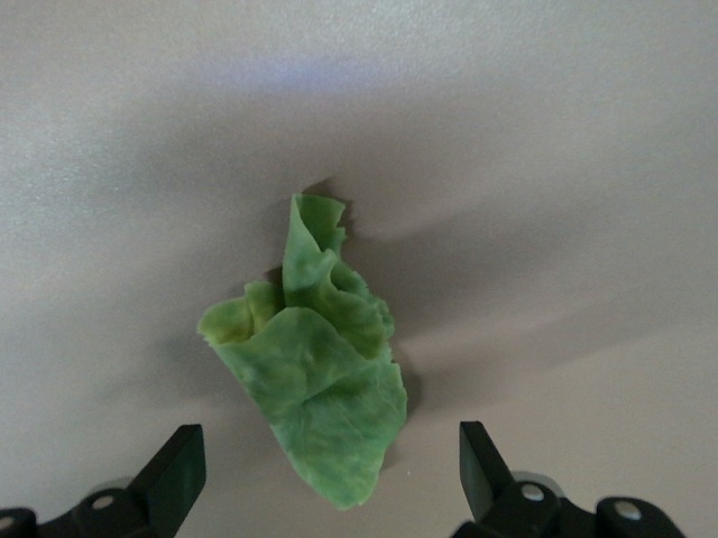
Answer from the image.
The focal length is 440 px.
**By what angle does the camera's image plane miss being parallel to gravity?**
approx. 66°

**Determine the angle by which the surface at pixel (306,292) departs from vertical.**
approx. 64°

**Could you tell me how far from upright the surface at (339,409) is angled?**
approx. 83°

